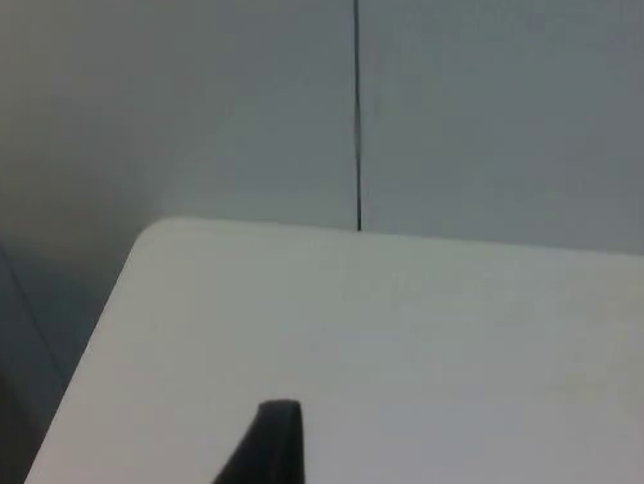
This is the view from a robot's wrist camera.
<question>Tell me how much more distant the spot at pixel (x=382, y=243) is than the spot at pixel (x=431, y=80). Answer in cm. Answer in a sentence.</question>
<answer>The spot at pixel (x=382, y=243) is more remote from the camera than the spot at pixel (x=431, y=80) by 12.1 centimetres.</answer>
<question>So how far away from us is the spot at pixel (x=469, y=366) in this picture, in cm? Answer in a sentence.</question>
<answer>Looking through the camera, the spot at pixel (x=469, y=366) is about 63.6 centimetres away.</answer>
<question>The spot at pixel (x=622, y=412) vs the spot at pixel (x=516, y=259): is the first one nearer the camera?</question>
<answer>Yes</answer>
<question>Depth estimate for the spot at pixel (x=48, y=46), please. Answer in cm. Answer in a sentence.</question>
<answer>The camera is separated from the spot at pixel (x=48, y=46) by 65.2 centimetres.</answer>
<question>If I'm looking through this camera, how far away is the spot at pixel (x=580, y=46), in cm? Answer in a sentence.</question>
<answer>From the viewpoint of this photo, the spot at pixel (x=580, y=46) is 58.1 centimetres away.</answer>
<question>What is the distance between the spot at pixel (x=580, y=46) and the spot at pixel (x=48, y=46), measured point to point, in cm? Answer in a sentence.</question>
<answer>From the spot at pixel (x=580, y=46) to the spot at pixel (x=48, y=46) it is 42.1 centimetres.</answer>
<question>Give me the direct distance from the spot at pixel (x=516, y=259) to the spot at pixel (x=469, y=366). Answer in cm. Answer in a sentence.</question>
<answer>As the crow flies, the spot at pixel (x=516, y=259) to the spot at pixel (x=469, y=366) is 13.4 centimetres.</answer>
